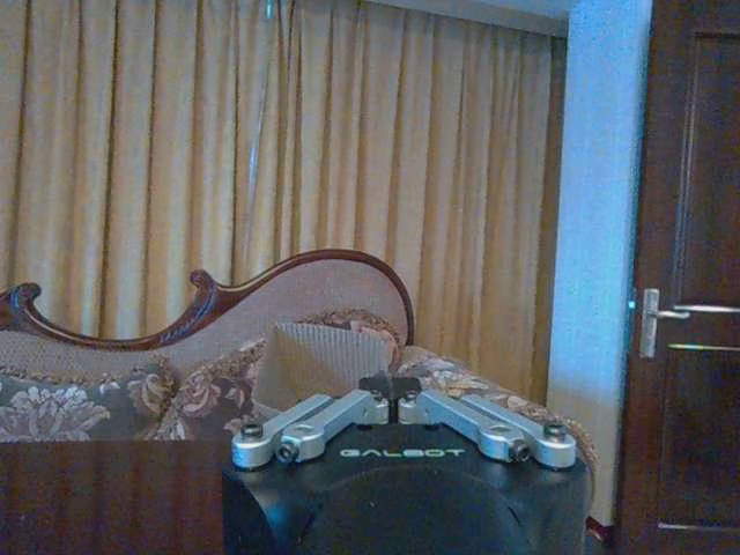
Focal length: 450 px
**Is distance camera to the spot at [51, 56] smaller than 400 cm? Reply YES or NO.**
YES

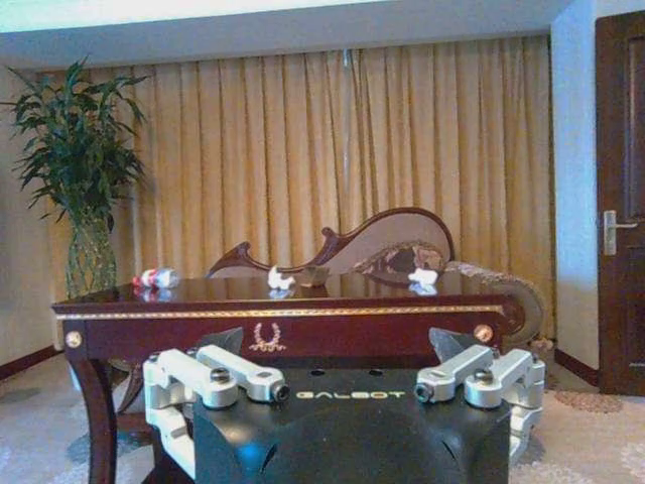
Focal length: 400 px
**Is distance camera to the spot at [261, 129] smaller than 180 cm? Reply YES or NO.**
NO

